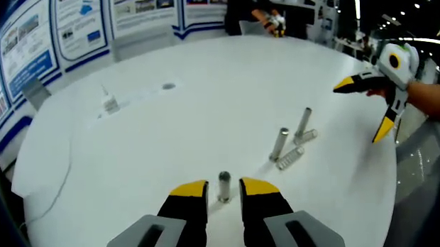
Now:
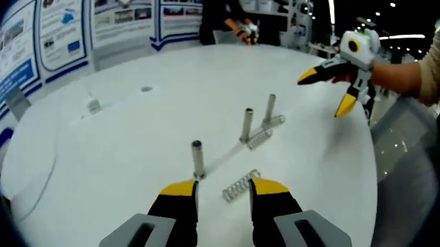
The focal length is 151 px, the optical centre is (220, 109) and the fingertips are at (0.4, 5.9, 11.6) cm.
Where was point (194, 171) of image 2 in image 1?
[219, 195]
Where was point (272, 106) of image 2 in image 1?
[307, 120]
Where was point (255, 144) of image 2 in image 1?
[285, 164]
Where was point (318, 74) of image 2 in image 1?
[354, 84]
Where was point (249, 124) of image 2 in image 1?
[282, 145]
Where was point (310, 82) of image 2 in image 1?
[345, 92]
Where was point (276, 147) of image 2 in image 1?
[308, 168]
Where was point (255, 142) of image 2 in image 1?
[286, 162]
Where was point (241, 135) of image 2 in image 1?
[271, 154]
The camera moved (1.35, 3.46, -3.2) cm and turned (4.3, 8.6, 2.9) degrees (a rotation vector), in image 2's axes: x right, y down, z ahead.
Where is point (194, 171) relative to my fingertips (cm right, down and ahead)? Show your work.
In image 1: (219, 195)
Lens distortion: too large to triangulate
Estimated depth ~ 17.9 cm
Right of the camera ~ -3.2 cm
Down from the camera ~ 7.8 cm
From the fingertips = (right, down, depth) - fingertips = (-3.2, 7.8, 17.9) - (0.4, 5.9, 11.6) = (-3.6, 1.9, 6.3) cm
Between the fingers? no
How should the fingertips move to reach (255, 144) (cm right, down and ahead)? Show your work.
In image 1: (285, 164)
Lens distortion: too large to triangulate
Estimated depth ~ 23.2 cm
Right of the camera ~ 5.6 cm
Down from the camera ~ 5.5 cm
From the fingertips = (right, down, depth) - fingertips = (5.6, 5.5, 23.2) - (0.4, 5.9, 11.6) = (5.2, -0.4, 11.6) cm
Between the fingers? no
